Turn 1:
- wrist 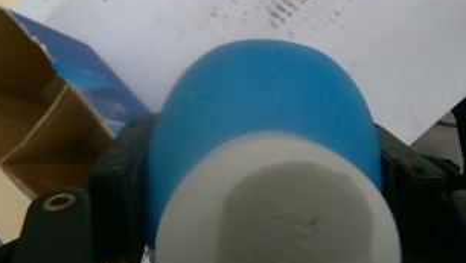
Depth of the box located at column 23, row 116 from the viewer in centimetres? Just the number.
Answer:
36.3
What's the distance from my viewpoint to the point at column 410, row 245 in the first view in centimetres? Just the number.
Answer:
7.7
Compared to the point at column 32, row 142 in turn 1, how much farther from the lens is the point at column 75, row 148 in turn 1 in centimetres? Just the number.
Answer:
11.0
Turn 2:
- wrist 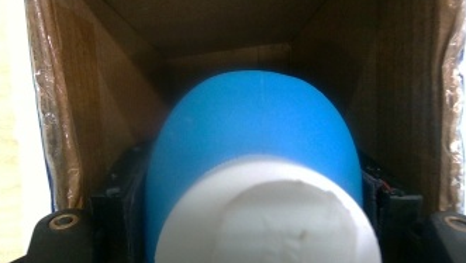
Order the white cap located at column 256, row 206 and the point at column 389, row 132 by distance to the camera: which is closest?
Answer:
white cap located at column 256, row 206
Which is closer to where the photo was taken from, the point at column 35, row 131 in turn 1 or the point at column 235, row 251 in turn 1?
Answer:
point at column 235, row 251 in turn 1
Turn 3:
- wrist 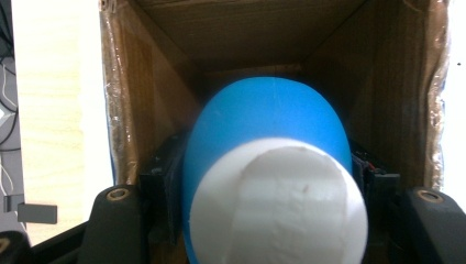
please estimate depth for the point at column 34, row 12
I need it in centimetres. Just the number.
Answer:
24.5
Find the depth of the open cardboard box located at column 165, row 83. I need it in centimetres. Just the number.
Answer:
9.4
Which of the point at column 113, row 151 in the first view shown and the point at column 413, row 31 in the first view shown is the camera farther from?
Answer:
point at column 413, row 31 in the first view shown
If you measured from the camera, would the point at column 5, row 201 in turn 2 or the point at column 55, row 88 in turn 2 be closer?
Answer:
point at column 55, row 88 in turn 2
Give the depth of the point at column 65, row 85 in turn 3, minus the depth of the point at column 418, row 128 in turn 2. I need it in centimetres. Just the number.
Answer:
16.4
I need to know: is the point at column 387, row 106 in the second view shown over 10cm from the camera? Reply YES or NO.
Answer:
NO
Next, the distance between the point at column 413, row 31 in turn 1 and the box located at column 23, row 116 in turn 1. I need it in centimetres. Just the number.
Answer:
48.1
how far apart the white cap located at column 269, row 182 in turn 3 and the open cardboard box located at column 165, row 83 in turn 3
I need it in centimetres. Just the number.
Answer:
6.0
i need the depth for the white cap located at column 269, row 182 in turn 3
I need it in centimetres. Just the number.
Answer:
5.7
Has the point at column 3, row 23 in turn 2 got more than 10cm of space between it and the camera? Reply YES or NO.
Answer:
YES
